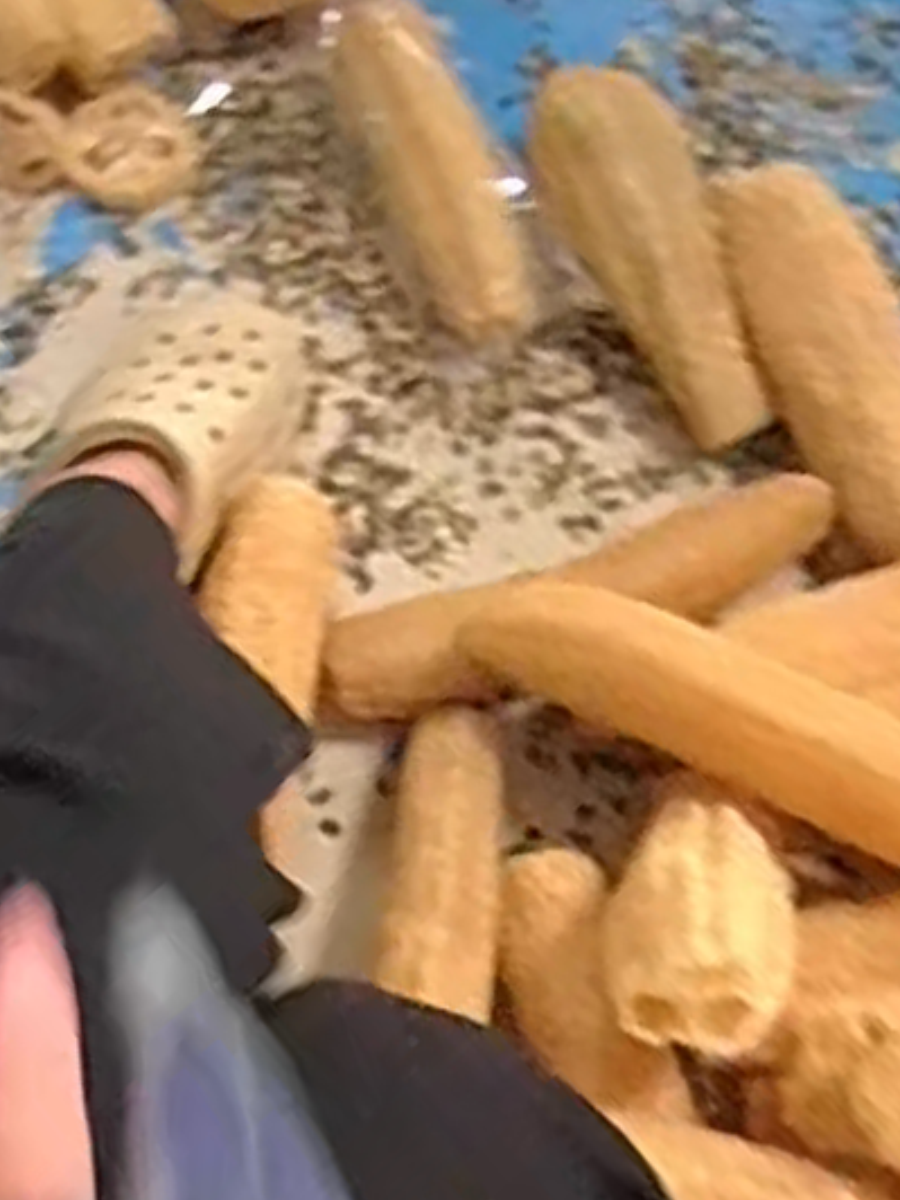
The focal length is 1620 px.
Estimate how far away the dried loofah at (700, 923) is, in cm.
69.0
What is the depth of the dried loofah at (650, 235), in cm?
91.2
